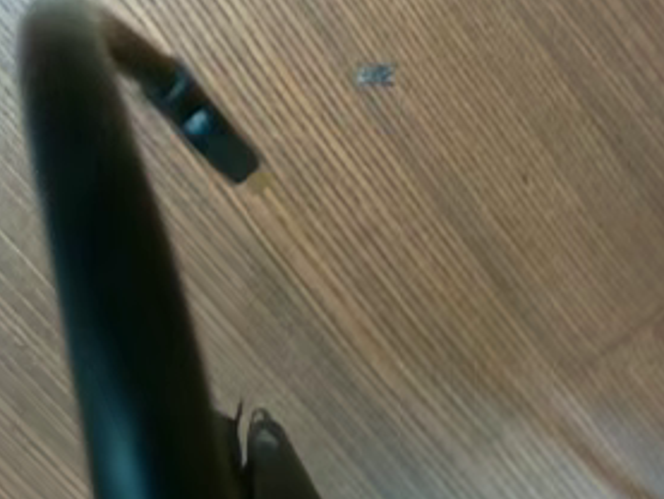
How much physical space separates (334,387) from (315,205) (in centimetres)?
5.6

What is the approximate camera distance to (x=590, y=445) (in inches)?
10.16

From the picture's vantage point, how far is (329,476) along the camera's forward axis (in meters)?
0.246

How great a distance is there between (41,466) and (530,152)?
0.173 meters

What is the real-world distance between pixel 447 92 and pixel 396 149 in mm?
22

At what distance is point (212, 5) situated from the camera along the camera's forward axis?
0.210 metres

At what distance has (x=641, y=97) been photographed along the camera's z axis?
9.31 inches

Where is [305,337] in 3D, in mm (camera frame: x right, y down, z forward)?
(-9, 26, 235)

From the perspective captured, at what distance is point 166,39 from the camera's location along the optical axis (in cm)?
21.0

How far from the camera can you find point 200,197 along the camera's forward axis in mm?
221

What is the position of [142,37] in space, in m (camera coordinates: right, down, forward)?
(-0.053, -0.059, 0.209)

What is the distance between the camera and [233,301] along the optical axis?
230mm

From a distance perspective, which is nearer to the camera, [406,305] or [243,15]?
[243,15]

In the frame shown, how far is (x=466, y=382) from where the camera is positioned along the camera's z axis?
24.7 cm

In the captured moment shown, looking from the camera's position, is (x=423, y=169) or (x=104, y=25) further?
(x=423, y=169)

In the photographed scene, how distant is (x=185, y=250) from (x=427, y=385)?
0.084m

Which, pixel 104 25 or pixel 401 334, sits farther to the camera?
pixel 401 334

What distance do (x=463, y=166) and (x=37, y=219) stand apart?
0.409ft

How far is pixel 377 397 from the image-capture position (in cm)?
24.3

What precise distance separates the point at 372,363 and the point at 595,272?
0.073m

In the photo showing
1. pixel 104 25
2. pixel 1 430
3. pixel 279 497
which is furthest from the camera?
pixel 1 430

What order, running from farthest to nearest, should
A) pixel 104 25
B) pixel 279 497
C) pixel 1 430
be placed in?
pixel 1 430
pixel 104 25
pixel 279 497

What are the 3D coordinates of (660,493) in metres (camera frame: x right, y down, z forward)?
(0.103, 0.077, 0.266)
